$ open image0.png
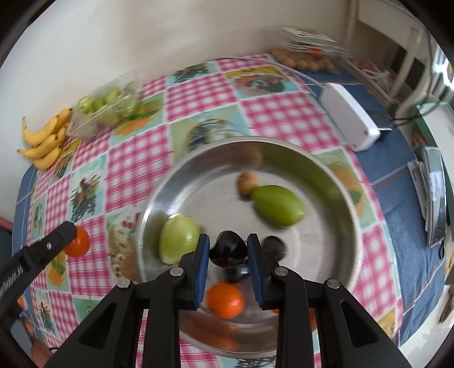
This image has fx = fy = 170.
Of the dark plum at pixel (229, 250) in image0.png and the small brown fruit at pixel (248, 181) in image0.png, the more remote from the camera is the small brown fruit.
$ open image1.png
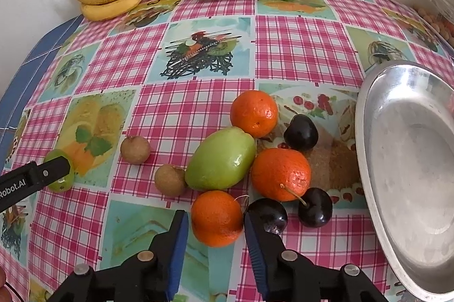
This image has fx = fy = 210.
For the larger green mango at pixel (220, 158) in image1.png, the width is 3.8 cm.
